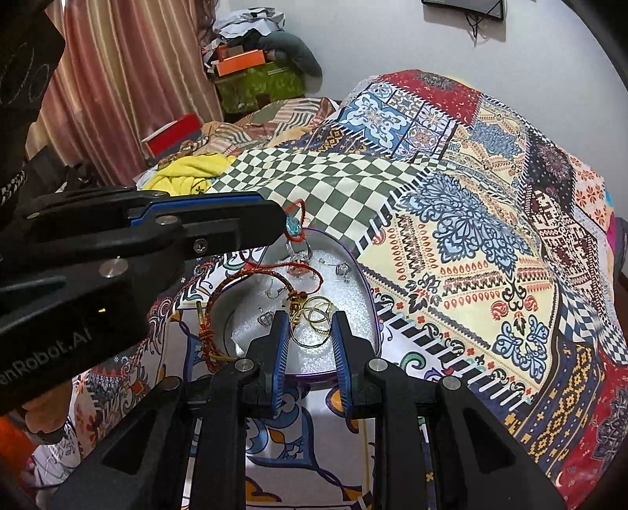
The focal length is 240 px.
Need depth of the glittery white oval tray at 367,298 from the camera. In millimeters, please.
133 mm
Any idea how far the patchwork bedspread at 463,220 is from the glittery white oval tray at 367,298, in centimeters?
10.6 cm
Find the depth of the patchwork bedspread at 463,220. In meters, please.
0.159 m
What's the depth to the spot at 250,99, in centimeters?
120.0 cm
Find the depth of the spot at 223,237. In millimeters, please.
74 mm
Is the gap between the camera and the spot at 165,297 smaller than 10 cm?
Nope
